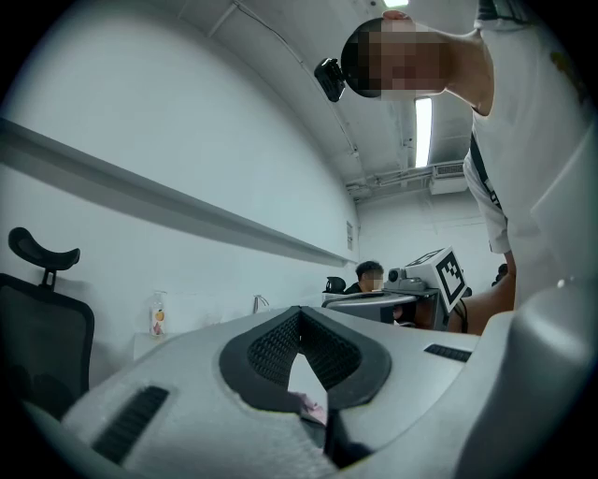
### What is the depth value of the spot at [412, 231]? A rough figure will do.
Approx. 255cm.

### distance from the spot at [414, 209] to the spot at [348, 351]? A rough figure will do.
Approx. 365cm.

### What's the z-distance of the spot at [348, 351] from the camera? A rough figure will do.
Approx. 6cm.

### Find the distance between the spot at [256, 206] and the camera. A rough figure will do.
Approx. 95cm.

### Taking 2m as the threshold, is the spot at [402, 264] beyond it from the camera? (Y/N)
Y.

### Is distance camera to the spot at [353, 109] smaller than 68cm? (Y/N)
N.

